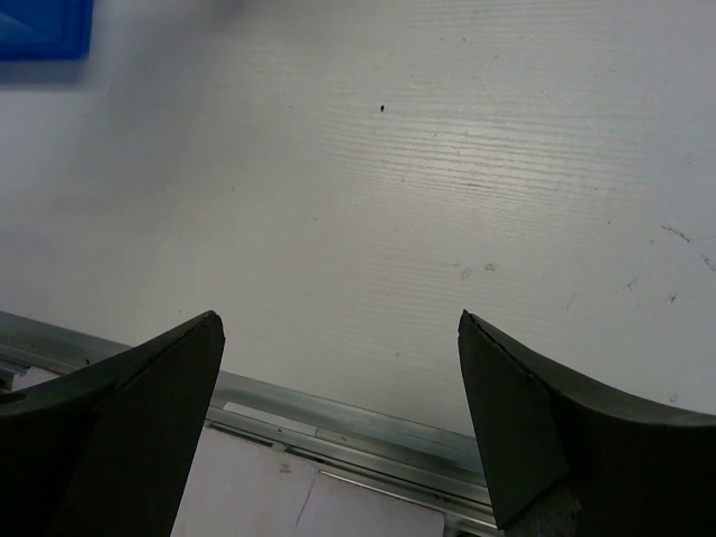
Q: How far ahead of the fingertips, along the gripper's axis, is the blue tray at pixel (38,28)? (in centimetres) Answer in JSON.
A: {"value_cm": 26.4}
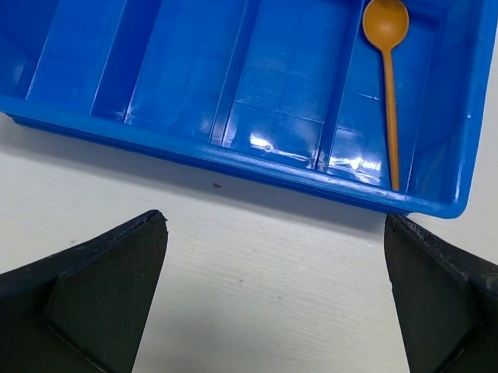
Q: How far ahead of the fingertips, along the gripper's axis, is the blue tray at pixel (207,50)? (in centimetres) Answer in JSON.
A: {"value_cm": 21.0}
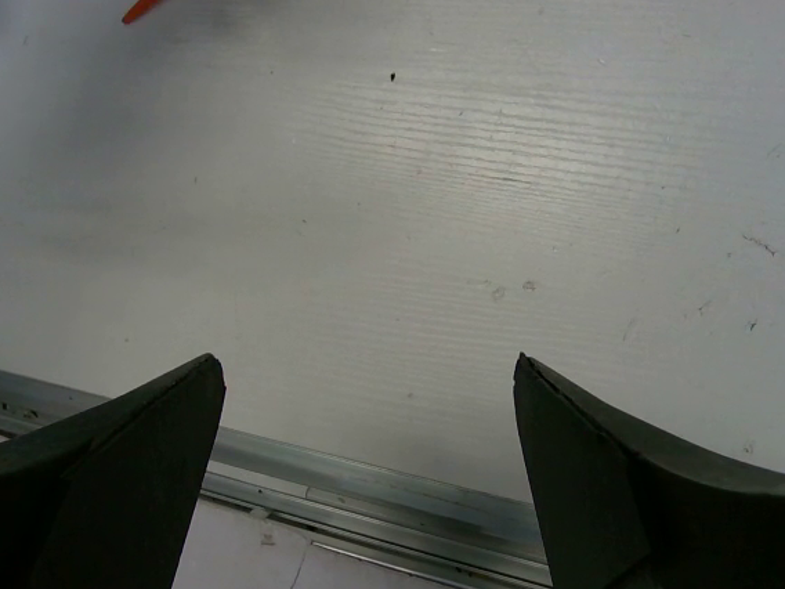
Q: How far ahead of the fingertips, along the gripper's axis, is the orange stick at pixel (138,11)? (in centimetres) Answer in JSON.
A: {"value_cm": 24.0}
